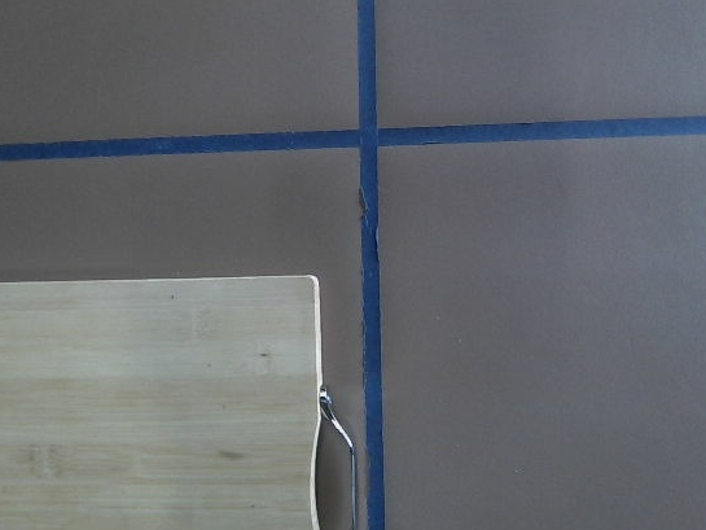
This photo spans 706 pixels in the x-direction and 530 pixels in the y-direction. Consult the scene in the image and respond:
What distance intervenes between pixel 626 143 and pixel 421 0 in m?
0.143

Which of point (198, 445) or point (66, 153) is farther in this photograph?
point (66, 153)

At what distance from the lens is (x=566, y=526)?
1.099ft

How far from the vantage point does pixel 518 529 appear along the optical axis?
13.27 inches

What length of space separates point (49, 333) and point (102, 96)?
0.143 meters

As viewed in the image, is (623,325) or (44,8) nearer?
(623,325)

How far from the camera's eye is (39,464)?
34.5 centimetres

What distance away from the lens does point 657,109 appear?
13.18 inches

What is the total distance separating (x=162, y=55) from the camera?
1.177 feet

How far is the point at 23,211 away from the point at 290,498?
23.1 cm

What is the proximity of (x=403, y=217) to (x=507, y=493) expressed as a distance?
16.8cm

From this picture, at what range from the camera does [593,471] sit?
13.17 inches

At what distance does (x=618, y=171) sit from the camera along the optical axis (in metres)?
0.336

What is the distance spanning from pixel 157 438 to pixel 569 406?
0.233 m

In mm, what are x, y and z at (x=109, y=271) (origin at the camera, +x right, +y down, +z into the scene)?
(-144, 4, 359)

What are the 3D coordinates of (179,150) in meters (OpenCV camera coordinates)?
(-0.102, -0.067, 0.357)

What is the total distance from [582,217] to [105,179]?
0.279 meters

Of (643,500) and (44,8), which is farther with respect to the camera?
(44,8)

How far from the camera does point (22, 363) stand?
0.348 meters

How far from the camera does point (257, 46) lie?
354 mm

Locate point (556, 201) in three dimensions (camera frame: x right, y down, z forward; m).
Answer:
(0.116, -0.036, 0.339)
